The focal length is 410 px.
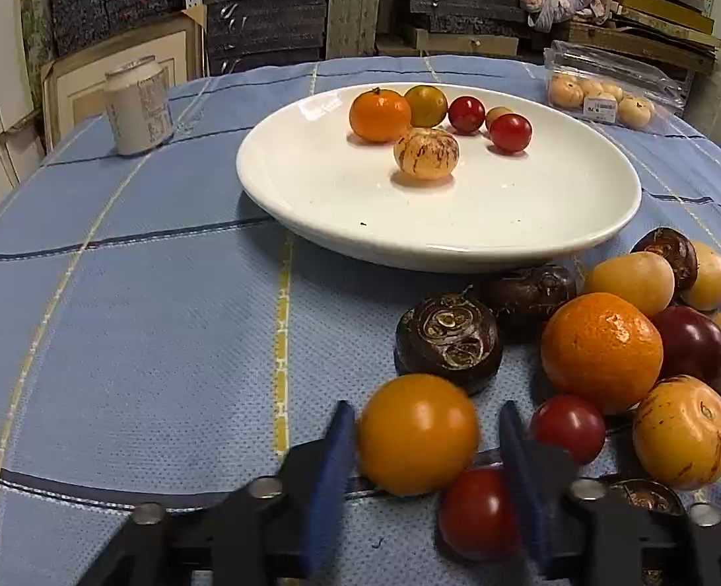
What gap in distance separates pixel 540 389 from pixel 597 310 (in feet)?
0.142

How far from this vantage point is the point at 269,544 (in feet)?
0.214

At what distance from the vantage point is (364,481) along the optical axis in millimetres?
130

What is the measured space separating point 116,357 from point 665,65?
5.920ft

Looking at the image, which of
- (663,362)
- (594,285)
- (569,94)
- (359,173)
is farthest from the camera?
(569,94)

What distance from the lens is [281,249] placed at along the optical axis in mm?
220

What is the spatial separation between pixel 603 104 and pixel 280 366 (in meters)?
0.437

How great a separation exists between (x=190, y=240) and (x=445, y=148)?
16.3 centimetres

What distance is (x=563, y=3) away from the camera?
3.007 feet

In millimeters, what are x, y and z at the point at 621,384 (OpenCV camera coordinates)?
(87, 31, 114)

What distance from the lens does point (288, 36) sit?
1.114 meters

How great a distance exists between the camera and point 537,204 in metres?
0.231

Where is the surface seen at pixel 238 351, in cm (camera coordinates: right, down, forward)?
(-5.4, 2.5, 17.2)

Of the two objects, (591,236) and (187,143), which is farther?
(187,143)

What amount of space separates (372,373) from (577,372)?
3.13 inches

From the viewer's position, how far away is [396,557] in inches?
4.32

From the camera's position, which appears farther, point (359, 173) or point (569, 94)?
point (569, 94)

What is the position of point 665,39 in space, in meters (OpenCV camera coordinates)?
(1.051, -0.963, 0.949)

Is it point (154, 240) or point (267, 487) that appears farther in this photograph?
point (154, 240)

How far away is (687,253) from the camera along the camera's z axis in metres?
0.160

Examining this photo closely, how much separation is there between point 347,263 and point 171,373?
10.2cm

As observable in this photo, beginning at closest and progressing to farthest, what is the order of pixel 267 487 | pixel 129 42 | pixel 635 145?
pixel 267 487 → pixel 635 145 → pixel 129 42

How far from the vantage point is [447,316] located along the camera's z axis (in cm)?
15.1
